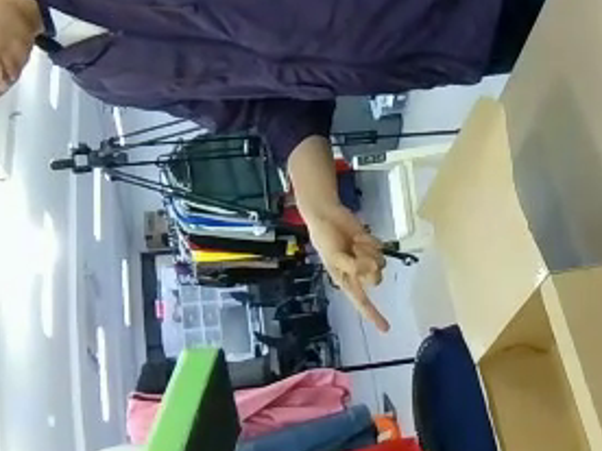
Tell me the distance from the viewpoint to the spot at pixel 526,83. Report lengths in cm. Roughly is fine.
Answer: Somewhere near 82 cm.
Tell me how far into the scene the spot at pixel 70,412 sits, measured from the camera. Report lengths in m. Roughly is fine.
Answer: The depth is 6.37 m.
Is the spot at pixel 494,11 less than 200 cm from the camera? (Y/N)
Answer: Y
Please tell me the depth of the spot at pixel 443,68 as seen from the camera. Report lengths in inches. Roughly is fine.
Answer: 36 in, roughly.
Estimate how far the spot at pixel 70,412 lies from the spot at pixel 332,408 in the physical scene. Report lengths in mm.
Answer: I get 4573 mm.
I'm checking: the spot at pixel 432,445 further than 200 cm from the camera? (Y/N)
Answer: N
